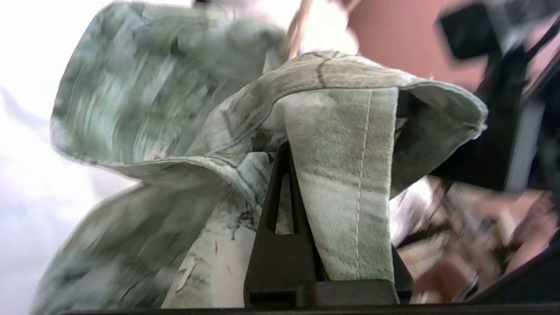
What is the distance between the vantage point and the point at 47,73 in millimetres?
451

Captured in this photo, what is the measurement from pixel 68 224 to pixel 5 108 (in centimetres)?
19.1

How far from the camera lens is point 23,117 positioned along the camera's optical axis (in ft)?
1.302

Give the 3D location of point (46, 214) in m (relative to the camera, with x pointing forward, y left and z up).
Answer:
(0.354, 0.297, -0.068)

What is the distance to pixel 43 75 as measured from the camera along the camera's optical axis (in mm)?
446

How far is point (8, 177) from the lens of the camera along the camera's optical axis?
0.351m

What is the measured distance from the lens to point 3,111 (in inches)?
15.19

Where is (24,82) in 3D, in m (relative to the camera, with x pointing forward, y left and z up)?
(0.414, 0.380, 0.116)

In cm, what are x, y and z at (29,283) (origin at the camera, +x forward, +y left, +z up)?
(31.6, 28.4, -13.8)

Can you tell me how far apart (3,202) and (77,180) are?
0.079 meters

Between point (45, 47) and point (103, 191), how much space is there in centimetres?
28.6

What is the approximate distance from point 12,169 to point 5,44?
0.224m

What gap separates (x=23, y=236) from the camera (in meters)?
0.330

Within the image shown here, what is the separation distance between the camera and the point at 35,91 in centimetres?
41.9

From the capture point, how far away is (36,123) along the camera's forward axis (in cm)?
40.2

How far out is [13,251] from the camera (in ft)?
1.047
